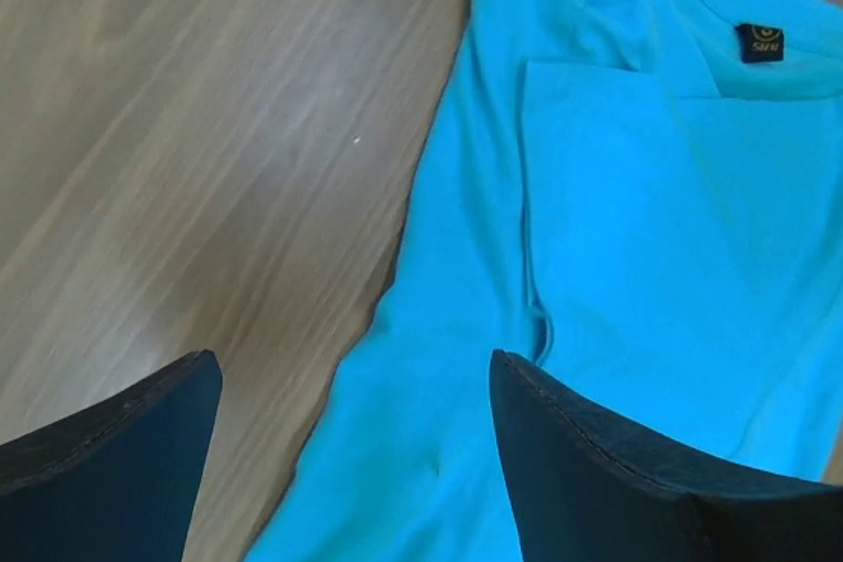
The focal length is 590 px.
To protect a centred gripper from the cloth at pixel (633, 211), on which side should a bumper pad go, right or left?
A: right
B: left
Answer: A
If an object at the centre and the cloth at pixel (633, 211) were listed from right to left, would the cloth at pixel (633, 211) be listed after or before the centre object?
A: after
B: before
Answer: B
